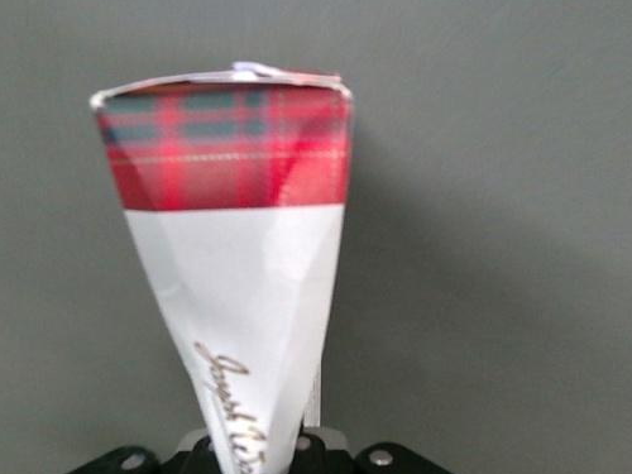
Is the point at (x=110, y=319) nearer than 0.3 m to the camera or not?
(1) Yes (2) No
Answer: 1
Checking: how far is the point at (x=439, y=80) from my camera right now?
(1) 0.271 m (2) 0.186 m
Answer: 2
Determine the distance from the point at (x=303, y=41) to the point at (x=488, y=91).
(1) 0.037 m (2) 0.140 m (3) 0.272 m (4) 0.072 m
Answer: 4
